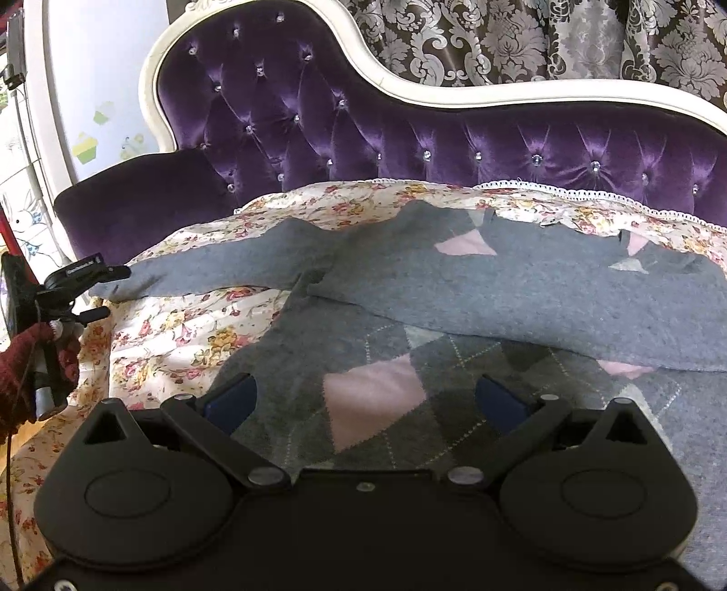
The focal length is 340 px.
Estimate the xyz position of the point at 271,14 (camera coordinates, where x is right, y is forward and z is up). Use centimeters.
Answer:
(-18.6, 46.7, 55.4)

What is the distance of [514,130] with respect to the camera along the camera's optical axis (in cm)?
42.6

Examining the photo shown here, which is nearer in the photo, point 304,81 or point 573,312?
point 573,312

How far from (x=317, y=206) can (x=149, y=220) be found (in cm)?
30.3

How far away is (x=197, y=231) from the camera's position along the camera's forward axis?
1.633ft

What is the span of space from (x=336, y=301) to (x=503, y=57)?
1.564 ft

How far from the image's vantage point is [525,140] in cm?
42.2

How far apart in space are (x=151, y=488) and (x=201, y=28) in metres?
0.79

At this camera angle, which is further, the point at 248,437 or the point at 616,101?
the point at 616,101

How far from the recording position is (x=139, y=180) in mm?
479

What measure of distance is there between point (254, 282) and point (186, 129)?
0.47m

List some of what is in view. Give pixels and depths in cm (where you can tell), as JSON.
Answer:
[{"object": "floral sheet", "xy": [181, 331], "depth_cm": 27.8}, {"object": "grey argyle sweater", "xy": [500, 291], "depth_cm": 24.3}, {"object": "purple tufted sofa", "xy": [409, 136], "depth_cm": 51.7}, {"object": "dark red knit sleeve", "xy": [22, 363]}]

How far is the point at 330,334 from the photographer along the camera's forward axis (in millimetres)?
229

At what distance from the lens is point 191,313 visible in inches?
11.64

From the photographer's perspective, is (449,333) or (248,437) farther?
(449,333)

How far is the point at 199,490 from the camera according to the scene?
48 mm

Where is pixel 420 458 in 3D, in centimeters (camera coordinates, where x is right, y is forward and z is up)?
(2.4, 14.3, -7.4)

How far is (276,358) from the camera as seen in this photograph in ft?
0.71
